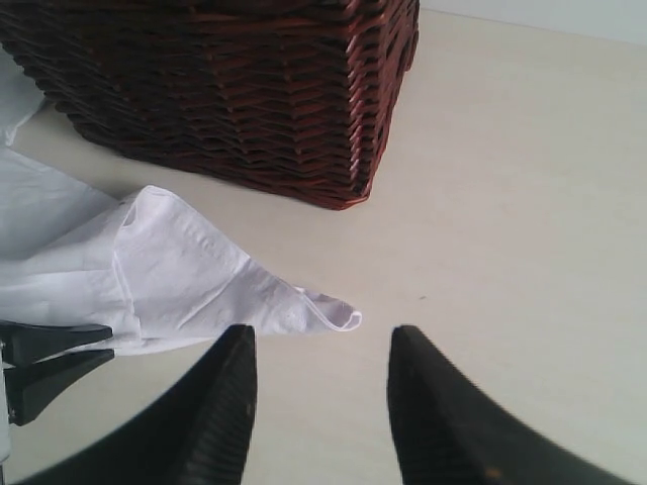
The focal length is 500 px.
How do the shirt at x=151, y=263 and the spot at pixel x=210, y=409 compare, which is closer to the camera?
Answer: spot at pixel x=210, y=409
What's the camera depth reading for the spot at pixel x=236, y=257, in centimeters? A rough figure will do. Leave out the unit.
Answer: 42
the spot at pixel x=257, y=335 or the spot at pixel x=569, y=42 nearer to camera
Answer: spot at pixel x=257, y=335
